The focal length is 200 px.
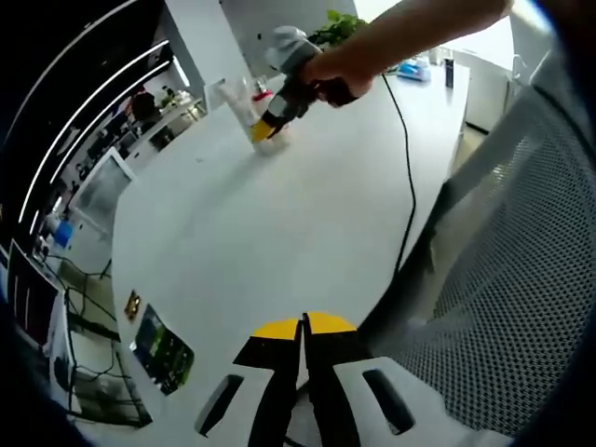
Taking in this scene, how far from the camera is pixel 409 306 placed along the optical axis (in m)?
0.17

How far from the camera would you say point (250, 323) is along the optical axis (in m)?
0.21

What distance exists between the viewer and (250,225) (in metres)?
0.30

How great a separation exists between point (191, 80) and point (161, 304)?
323.8 centimetres

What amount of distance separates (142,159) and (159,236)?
2054 millimetres

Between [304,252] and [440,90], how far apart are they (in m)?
0.75

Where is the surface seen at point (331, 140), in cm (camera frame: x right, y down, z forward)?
(6.1, -17.3, 38.2)

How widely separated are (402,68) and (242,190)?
0.81m

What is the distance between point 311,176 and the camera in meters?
0.33

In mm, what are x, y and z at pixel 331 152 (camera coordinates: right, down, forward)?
(57, -135, 356)

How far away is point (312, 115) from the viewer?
483 mm

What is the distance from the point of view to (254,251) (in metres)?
0.27

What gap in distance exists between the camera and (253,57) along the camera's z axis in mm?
2304

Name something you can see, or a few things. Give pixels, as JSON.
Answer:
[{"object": "plant", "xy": [340, 23]}, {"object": "black cable", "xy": [411, 182]}, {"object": "grey mesh chair", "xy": [503, 298]}]

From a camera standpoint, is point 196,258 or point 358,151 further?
point 358,151

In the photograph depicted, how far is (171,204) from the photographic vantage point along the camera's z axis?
0.42 metres

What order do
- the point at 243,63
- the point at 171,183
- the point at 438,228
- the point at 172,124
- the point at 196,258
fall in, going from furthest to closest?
the point at 172,124 > the point at 243,63 > the point at 171,183 > the point at 196,258 > the point at 438,228

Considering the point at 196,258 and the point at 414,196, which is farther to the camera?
the point at 196,258
